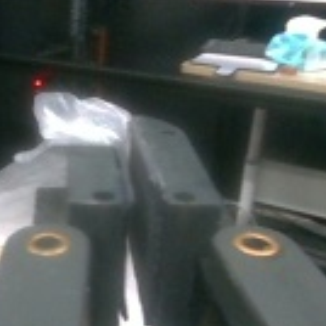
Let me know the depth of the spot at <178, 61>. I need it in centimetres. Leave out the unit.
206.0

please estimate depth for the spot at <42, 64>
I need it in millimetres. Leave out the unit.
1227

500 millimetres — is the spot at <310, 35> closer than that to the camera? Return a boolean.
false

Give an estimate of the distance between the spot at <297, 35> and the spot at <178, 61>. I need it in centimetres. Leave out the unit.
79.2

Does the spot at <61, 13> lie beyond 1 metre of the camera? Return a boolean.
true

